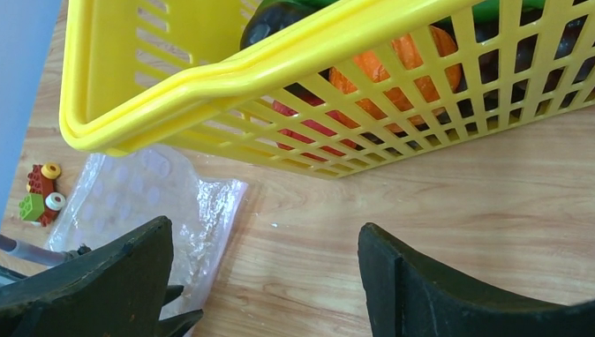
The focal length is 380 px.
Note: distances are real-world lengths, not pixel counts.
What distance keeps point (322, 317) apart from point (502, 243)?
0.161 m

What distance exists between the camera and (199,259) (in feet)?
1.391

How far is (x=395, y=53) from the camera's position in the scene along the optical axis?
0.526 feet

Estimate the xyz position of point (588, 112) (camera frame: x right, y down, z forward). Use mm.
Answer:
(208, -40, 281)

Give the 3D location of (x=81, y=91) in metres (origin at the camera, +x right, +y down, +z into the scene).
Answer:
(-0.104, -0.037, 0.178)

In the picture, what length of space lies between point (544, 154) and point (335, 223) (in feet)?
0.569

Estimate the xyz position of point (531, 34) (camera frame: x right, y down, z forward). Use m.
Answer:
(0.097, -0.056, 0.163)

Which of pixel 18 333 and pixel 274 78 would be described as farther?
pixel 274 78

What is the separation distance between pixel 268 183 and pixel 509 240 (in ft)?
0.738

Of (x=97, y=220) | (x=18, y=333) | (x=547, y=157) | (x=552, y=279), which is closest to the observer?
(x=18, y=333)

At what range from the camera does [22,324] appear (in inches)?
2.39

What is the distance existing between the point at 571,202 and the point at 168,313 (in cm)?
40.2

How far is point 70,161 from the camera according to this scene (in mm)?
614

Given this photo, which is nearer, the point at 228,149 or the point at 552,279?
the point at 228,149

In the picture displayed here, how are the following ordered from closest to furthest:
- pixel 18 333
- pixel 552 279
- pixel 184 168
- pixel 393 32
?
1. pixel 18 333
2. pixel 393 32
3. pixel 552 279
4. pixel 184 168

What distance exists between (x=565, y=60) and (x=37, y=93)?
0.856m

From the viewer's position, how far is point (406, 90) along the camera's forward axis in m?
0.194

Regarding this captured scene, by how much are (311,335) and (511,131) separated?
24.0 cm

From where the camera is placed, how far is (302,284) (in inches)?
14.00

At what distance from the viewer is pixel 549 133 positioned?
0.289m

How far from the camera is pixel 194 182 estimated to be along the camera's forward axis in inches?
18.05

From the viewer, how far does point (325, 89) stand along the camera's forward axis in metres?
0.176

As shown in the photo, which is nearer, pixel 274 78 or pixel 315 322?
pixel 274 78
